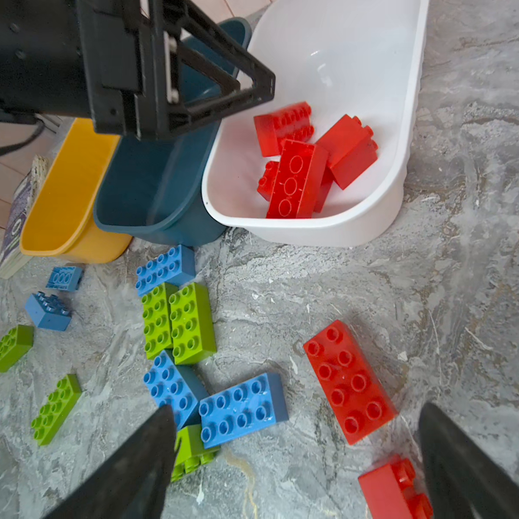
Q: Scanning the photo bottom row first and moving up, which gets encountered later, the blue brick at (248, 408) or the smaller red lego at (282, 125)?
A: the smaller red lego
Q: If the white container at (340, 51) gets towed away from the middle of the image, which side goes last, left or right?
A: left
